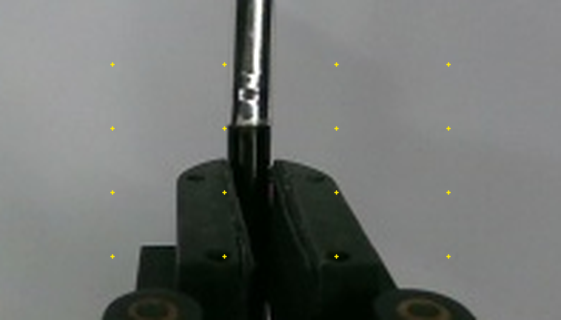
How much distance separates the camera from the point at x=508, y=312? Roughly 144 millimeters.
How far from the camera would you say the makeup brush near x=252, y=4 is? About 88 millimeters from the camera.
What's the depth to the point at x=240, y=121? It's roughly 91 millimeters from the lens.
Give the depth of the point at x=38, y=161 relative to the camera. Somewhere near 142 millimeters.
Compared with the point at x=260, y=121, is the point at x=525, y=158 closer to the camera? No.
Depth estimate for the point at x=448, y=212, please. Looks like 146 millimeters.
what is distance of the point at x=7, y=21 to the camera Depth: 147 millimeters.
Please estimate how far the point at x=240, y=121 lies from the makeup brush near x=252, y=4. They're about 17 millimeters apart.
